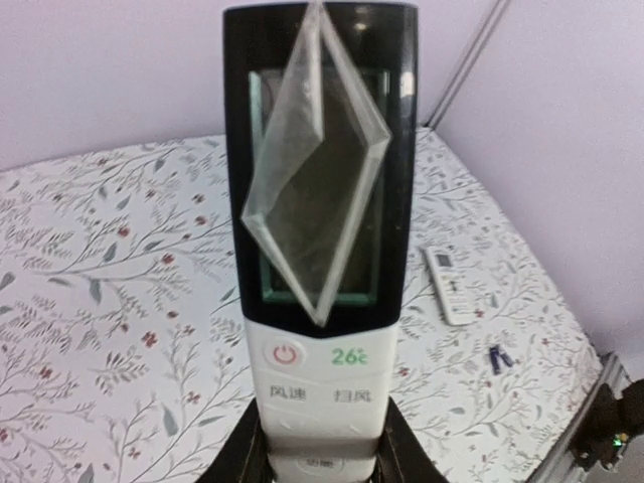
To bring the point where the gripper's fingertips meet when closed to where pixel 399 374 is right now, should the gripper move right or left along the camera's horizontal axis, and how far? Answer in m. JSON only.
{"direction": "right", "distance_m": 0.099}

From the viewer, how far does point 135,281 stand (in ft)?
1.188

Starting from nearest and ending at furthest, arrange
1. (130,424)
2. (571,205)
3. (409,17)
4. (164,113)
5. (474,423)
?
(409,17) → (130,424) → (474,423) → (164,113) → (571,205)

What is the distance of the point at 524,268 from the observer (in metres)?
0.597

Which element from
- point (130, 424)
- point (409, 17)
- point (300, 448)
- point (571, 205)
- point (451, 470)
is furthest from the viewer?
point (571, 205)

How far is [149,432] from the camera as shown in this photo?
27.1 centimetres

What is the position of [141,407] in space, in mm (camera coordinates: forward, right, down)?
(284, -179, 170)

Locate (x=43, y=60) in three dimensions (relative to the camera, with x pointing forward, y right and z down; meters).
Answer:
(0.308, -0.363, -0.232)

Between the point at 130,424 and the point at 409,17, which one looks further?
the point at 130,424

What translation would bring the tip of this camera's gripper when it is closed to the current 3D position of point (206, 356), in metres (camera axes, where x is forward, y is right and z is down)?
(0.246, -0.121, 0.076)

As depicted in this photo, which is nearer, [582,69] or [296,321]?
[296,321]

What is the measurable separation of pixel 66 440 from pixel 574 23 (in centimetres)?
102.0

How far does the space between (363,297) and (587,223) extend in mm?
751

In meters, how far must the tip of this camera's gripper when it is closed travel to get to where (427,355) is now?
0.370

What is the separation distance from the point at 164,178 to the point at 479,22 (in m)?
0.740

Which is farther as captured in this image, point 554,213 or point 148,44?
point 554,213

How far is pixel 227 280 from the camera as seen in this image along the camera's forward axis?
0.403m

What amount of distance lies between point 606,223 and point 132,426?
2.736 ft

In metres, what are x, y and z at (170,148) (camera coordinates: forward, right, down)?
(0.506, -0.240, -0.143)

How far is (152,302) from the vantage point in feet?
1.163

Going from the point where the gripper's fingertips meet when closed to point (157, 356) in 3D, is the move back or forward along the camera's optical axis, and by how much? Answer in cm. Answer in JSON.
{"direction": "forward", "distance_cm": 22.7}

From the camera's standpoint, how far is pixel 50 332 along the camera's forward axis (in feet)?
0.947

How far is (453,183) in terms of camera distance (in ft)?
2.254

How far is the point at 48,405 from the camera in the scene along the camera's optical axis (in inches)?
9.65

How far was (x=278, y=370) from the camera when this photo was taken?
0.203 ft

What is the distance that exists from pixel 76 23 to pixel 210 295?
39.3cm

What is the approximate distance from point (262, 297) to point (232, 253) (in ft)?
1.265
